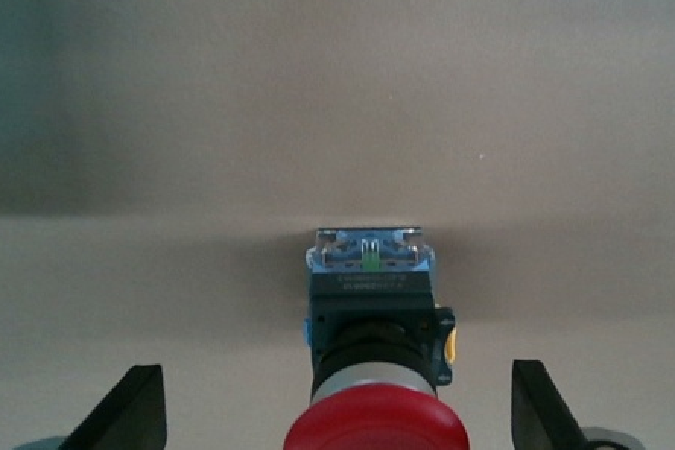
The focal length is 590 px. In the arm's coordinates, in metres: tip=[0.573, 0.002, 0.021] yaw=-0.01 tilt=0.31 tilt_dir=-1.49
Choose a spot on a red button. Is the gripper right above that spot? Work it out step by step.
Red button: at (374, 446)
Going straight down, the gripper lands at: (341, 376)
Gap right in the image ≈ 0.009 m
Gap up in the image ≈ 0.015 m (measured in the arm's xy plane; from this camera angle, the point appears below the landing spot)
Image right, in the arm's axes = (cos(yaw), sin(yaw)) = (cos(-0.01), sin(-0.01)) = (1.000, -0.010)
Image up, in the arm's axes = (-sin(yaw), cos(yaw)) = (0.010, 1.000)
Move = gap right * image right + gap up * image up = 0.009 * (1.000, -0.010) + 0.015 * (0.010, 1.000) = (0.009, 0.015) m
Goal = tip + move = (0.573, 0.002) + (0.009, 0.015) = (0.582, 0.017) m
Distance to move = sqrt(0.009^2 + 0.015^2) = 0.017 m
Lined up (within 0.02 m)? 0.017 < 0.02, so yes
